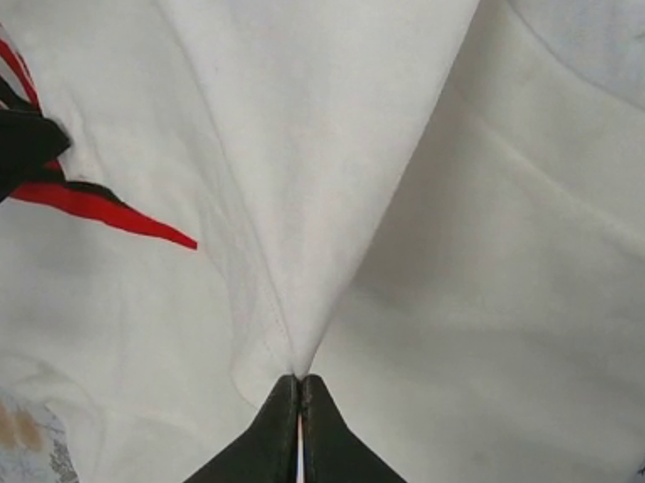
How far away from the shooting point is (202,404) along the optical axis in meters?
0.265

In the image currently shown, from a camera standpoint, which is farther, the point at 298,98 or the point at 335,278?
the point at 298,98

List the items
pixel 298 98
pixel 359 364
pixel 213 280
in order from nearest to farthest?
pixel 298 98
pixel 359 364
pixel 213 280

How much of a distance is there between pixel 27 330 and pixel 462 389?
0.248 metres

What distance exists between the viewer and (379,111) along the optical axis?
0.160 metres

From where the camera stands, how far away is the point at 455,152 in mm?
172

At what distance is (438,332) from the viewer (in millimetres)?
187

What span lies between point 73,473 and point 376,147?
0.297 m

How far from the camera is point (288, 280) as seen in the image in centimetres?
15.1

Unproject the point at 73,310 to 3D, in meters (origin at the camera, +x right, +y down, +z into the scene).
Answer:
(-0.118, 0.033, 0.308)

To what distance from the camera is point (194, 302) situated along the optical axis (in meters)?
0.251

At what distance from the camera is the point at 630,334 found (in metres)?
0.154

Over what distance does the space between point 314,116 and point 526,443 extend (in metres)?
0.104

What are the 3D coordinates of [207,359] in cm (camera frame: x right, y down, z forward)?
(-4.5, 4.6, 25.4)

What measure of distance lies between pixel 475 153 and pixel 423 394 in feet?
0.240

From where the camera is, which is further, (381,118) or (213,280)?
(213,280)

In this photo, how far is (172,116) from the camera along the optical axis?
0.227 metres

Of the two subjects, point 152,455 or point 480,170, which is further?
point 152,455

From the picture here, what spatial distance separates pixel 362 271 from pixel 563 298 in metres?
0.060

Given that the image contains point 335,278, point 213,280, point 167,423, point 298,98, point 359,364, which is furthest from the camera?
point 167,423

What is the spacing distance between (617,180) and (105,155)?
17.9cm

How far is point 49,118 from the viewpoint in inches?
10.11

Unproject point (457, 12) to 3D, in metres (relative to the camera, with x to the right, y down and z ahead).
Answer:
(0.030, -0.051, 0.154)
